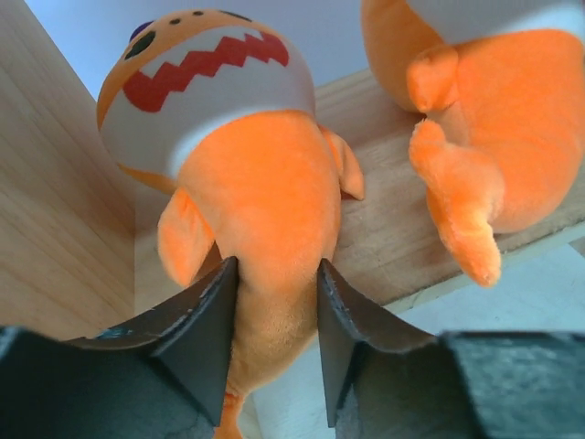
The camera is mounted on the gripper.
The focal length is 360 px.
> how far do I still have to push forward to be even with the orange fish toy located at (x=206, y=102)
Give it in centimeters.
5.3 centimeters
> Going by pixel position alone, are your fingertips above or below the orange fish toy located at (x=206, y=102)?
below
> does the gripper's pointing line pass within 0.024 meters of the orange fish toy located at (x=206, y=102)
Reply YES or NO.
NO
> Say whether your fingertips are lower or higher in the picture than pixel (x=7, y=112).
lower
